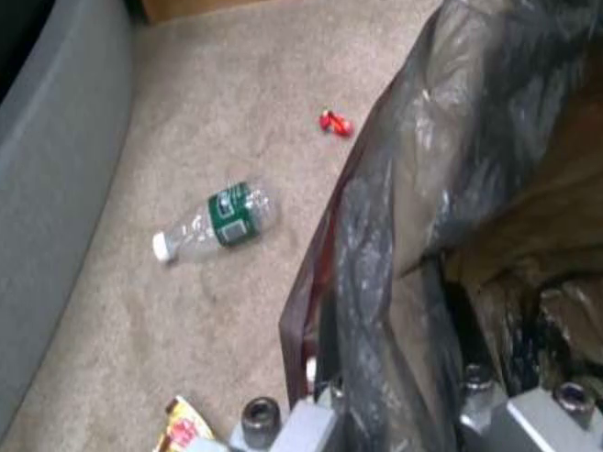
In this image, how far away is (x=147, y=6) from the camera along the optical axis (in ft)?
3.762

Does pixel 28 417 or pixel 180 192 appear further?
pixel 180 192

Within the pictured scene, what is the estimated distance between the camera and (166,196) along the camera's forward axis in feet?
2.727

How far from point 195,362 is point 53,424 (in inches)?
7.78

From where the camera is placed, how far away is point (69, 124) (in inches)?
29.17

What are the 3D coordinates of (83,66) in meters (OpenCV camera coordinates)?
(-0.349, -0.191, 0.785)

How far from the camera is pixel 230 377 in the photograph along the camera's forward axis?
621 millimetres

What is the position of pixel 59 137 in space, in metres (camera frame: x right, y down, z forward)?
(-0.354, -0.097, 0.716)

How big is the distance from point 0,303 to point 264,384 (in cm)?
33.5

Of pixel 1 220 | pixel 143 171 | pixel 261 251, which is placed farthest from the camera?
pixel 143 171

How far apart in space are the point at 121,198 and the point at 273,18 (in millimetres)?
450

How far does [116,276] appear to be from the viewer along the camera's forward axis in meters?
0.761

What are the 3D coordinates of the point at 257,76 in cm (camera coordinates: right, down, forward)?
(-8.5, -22.3, 94.1)

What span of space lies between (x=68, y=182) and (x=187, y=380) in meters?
0.301

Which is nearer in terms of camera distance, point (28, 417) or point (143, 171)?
point (28, 417)

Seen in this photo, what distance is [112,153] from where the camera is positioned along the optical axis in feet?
2.841

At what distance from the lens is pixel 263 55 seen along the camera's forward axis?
0.977 metres

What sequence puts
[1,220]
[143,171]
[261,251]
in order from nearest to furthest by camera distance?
1. [1,220]
2. [261,251]
3. [143,171]

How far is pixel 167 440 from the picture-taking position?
556mm

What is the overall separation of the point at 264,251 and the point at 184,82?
418 millimetres

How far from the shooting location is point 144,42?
1119 mm

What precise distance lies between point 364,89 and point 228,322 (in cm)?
40.7
